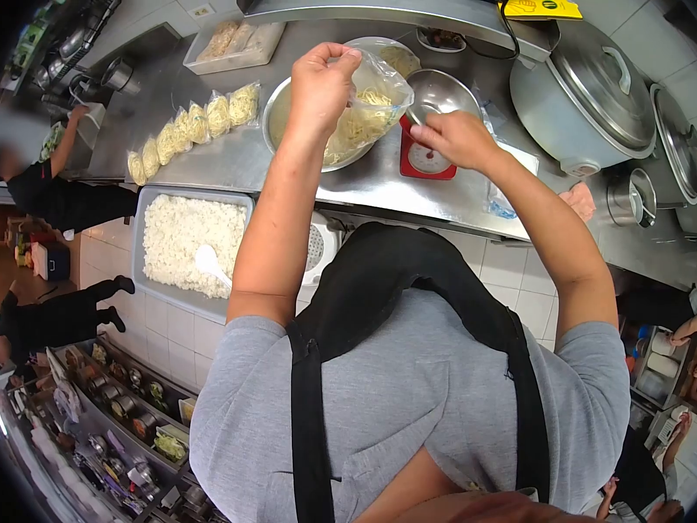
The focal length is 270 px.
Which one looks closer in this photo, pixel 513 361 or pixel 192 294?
pixel 513 361

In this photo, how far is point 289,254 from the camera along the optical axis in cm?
34.8

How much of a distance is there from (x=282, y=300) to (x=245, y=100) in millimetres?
611

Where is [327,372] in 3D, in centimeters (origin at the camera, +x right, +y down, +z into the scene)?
(-1.9, 9.6, 21.8)

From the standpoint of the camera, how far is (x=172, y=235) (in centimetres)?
91.6

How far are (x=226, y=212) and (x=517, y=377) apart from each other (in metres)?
0.980

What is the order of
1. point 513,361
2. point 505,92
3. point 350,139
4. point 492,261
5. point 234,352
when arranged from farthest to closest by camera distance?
point 492,261, point 505,92, point 350,139, point 234,352, point 513,361

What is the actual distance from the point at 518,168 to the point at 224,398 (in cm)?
48.0

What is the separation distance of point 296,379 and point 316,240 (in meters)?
0.876

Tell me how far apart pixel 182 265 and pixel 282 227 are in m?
0.823

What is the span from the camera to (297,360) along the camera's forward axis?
23.7 centimetres

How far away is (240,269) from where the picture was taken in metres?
0.349

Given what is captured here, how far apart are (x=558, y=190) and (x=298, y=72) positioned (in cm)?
75.0

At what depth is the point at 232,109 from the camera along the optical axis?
62.9 centimetres

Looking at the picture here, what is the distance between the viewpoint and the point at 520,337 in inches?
9.21

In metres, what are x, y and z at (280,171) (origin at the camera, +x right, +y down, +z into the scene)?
(-0.081, -0.105, 0.295)

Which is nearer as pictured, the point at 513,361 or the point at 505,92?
the point at 513,361

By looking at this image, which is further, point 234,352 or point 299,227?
point 299,227

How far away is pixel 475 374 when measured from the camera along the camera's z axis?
0.203 metres

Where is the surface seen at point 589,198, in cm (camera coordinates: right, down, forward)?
(71.7, -18.7, 53.8)

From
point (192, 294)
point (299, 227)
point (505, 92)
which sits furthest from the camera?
point (192, 294)

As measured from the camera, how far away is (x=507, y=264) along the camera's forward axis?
1411 mm

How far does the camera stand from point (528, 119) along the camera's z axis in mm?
515
